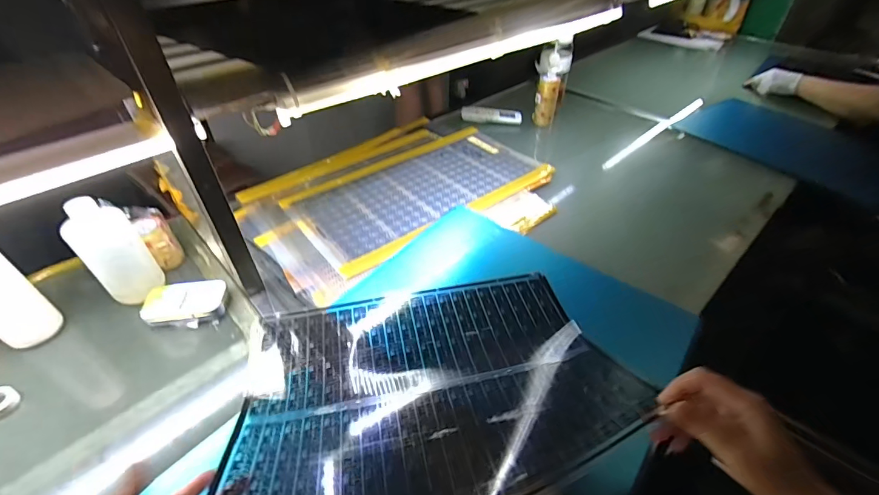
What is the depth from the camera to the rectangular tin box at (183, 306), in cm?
60.9
